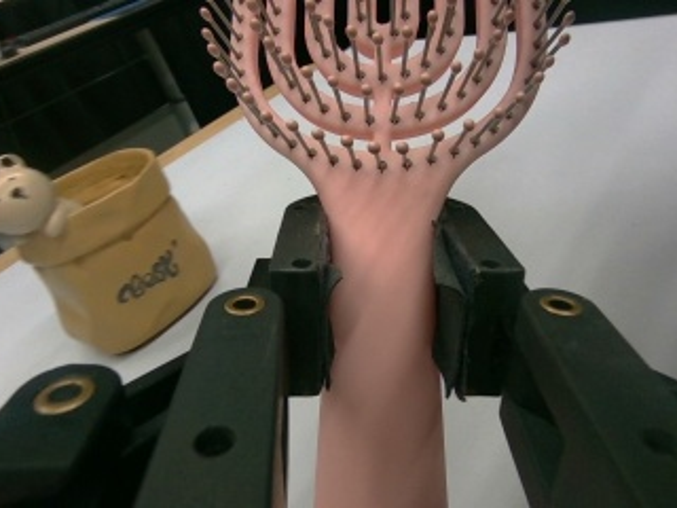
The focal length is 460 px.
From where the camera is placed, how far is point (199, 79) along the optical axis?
65.29 inches

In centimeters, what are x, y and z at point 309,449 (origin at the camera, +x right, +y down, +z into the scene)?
(-1.0, 7.1, 16.7)

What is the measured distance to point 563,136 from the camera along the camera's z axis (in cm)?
28.1

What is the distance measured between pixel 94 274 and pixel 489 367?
192 mm

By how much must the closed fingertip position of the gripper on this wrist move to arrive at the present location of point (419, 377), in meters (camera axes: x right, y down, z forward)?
(0.004, 0.023, -0.020)

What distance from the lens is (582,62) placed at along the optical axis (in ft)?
1.177

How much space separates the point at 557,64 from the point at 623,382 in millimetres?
383

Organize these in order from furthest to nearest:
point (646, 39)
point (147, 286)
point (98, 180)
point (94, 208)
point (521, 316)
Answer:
point (646, 39) → point (98, 180) → point (147, 286) → point (94, 208) → point (521, 316)

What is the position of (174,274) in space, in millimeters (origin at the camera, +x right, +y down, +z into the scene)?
(-83, 10, 236)

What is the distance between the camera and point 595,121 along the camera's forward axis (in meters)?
0.283

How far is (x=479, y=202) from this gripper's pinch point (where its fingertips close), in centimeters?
16.0

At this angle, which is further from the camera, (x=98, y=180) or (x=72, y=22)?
(x=72, y=22)

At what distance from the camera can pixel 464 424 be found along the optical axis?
15.7 cm

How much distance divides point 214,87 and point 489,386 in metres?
1.798

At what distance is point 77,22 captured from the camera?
120.2cm

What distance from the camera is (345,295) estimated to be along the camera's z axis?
0.304 ft

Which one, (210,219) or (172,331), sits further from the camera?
(210,219)

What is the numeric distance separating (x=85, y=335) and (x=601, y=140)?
11.90 inches

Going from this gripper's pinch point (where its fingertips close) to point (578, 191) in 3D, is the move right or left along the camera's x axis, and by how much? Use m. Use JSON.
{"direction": "right", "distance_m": 0.113}

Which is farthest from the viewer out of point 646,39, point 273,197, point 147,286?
point 646,39

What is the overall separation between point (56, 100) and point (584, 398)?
1.846 metres

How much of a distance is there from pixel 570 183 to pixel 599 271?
2.79 inches

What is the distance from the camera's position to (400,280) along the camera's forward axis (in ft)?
0.296

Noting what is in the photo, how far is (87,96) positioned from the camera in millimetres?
1587

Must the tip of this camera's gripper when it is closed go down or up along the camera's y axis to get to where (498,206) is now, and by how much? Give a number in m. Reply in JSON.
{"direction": "up", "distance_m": 0.028}

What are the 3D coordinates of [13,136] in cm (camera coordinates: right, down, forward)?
(-103.4, -37.4, 147.3)
